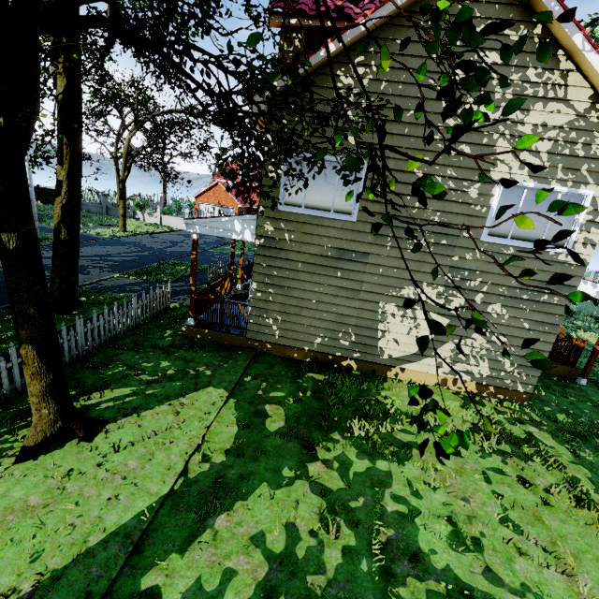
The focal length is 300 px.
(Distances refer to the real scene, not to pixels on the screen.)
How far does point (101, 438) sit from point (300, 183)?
22.0 feet

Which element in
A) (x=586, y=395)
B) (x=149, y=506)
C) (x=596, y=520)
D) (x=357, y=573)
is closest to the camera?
(x=357, y=573)

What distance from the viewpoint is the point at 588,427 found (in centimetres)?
761

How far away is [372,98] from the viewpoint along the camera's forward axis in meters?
6.70

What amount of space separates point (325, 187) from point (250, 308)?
3.82 m

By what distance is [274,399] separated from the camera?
6883 millimetres

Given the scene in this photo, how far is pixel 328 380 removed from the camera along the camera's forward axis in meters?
7.95

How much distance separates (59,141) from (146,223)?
25.0 m

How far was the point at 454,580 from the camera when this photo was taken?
3.87 metres

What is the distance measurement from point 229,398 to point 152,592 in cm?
353

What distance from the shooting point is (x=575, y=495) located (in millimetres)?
5348

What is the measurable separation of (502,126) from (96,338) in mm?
10918

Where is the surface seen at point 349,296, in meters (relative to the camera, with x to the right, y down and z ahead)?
(1.34, -0.09, 8.04)

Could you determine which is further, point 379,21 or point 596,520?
point 379,21

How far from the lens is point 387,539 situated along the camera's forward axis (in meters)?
4.24

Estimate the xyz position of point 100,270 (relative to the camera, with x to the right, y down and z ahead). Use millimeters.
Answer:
(-10008, -1483, 15070)

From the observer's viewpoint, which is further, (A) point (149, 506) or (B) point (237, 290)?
(B) point (237, 290)

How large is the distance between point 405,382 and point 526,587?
15.2 feet

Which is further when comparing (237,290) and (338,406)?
(237,290)

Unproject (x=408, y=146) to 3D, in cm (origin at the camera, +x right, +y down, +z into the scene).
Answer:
(250, -351, 687)

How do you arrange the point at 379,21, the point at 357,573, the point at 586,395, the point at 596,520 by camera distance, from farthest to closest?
the point at 586,395 > the point at 379,21 > the point at 596,520 > the point at 357,573

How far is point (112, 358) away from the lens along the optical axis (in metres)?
7.57

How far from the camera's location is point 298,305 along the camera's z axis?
8.32 metres
